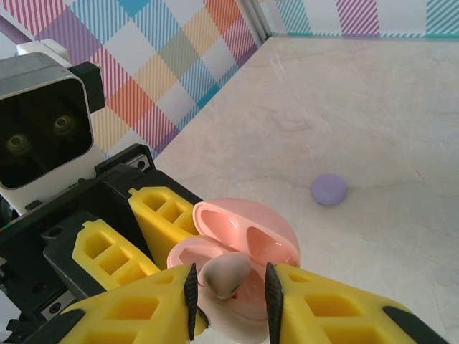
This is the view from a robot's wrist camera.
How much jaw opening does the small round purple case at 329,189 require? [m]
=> Somewhere near 0.051 metres.
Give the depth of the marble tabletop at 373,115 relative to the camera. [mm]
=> 460 millimetres.
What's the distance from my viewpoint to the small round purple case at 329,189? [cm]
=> Maybe 39.9 centimetres.
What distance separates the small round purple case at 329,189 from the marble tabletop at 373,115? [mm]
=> Somewhere around 164 millimetres.
